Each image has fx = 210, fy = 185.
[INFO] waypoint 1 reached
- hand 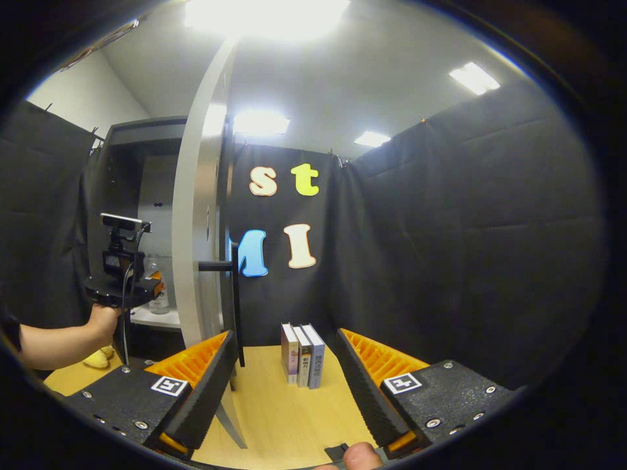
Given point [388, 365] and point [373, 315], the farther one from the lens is point [373, 315].
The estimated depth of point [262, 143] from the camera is 149.8 centimetres.
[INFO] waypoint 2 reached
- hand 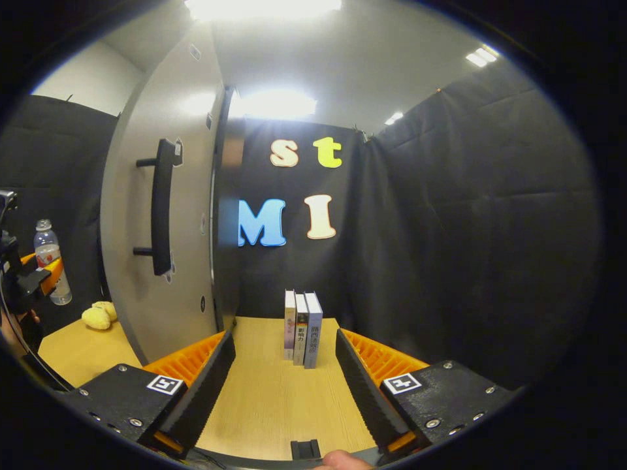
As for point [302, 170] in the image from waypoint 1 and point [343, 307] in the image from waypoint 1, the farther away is point [302, 170] in the image from waypoint 1.
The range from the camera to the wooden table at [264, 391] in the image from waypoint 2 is 38.4 centimetres.
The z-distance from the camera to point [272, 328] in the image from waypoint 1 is 100.8 centimetres.
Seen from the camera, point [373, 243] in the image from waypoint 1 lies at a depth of 108.1 centimetres.
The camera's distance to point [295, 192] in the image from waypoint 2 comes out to 117.8 centimetres.
